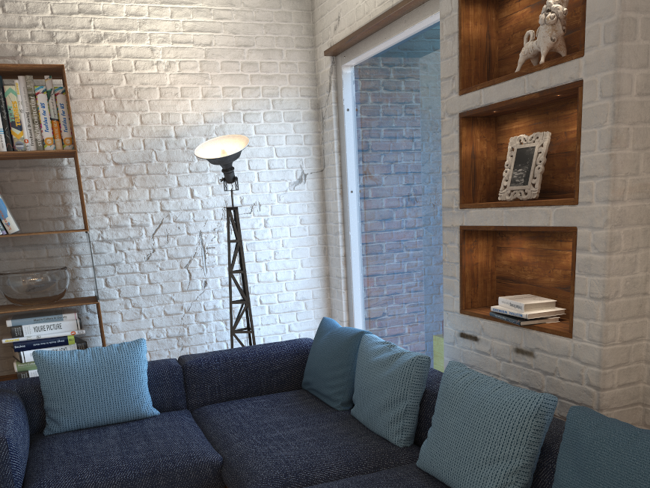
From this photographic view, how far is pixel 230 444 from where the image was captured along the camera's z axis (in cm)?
272

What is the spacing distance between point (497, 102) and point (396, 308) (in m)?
1.69

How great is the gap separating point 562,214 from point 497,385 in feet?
2.02

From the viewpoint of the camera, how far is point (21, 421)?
2.70 meters

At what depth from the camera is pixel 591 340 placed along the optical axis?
2.13 metres

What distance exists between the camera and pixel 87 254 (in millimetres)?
4111

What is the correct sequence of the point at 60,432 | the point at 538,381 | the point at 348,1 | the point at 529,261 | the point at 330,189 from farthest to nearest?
the point at 330,189 > the point at 348,1 > the point at 60,432 > the point at 529,261 > the point at 538,381

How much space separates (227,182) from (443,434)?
2385 mm

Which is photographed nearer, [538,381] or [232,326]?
[538,381]

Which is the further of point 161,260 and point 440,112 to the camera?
point 161,260

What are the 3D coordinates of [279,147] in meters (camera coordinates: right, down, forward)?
(-0.30, -0.63, 4.56)

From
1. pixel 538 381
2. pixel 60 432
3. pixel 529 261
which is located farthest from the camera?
pixel 60 432

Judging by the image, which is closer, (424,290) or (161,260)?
(424,290)

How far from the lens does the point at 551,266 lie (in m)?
2.55

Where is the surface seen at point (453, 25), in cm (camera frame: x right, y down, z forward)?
(51, -84, 281)

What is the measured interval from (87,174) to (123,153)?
25 cm

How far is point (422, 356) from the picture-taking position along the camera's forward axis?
2574 millimetres

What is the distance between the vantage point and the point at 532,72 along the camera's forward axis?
238 centimetres

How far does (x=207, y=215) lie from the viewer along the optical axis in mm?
4383

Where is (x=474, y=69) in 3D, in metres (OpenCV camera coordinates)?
(0.59, -0.67, 2.79)

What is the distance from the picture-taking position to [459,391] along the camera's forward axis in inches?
85.2

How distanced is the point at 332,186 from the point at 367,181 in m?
0.35

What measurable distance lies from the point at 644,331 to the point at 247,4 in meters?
3.28
